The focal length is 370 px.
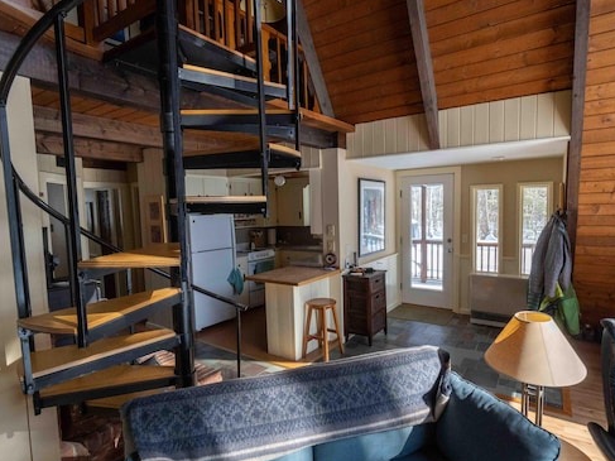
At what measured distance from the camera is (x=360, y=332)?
164 inches

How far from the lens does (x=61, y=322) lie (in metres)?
1.52

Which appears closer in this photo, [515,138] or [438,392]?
[438,392]

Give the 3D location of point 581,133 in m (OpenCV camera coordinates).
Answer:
(2.16, -0.76, 2.75)

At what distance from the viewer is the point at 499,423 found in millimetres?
1452

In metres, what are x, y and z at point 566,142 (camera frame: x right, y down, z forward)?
(2.26, -0.77, 3.05)

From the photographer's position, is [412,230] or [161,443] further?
[412,230]

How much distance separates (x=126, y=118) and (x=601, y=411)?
176 inches

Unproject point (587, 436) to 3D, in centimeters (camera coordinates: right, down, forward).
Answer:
(186, 136, 226)

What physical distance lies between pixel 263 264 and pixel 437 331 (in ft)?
9.18

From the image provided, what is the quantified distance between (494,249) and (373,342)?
7.05 feet

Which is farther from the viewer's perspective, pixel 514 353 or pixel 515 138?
pixel 515 138

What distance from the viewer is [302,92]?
12.3ft

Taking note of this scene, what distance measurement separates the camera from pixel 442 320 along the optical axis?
4766 millimetres

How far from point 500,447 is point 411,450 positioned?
0.50 m

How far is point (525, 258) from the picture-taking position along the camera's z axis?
4.54 meters

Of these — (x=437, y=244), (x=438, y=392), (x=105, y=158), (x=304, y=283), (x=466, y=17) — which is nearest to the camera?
(x=438, y=392)

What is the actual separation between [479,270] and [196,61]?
172 inches

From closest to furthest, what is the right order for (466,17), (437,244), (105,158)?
(466,17), (105,158), (437,244)

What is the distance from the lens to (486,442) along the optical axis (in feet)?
4.80

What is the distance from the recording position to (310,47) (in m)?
3.43

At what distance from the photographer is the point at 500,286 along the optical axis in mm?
4348

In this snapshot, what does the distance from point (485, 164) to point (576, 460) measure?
3.93m
